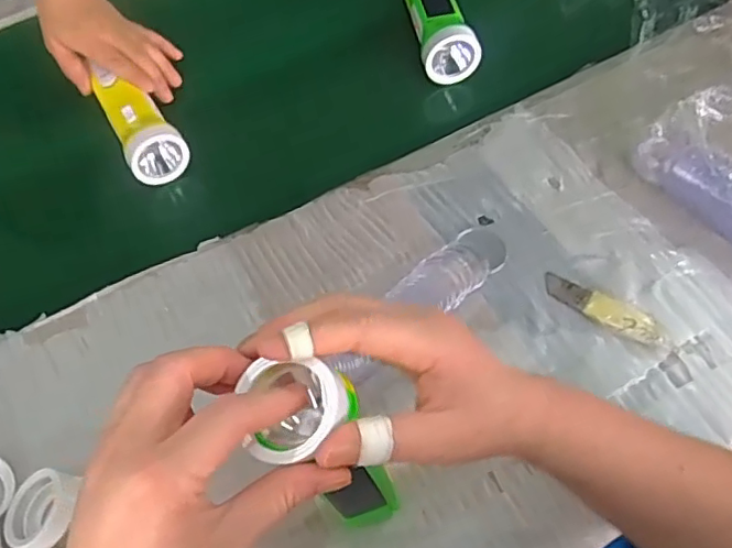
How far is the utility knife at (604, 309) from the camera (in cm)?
49.3
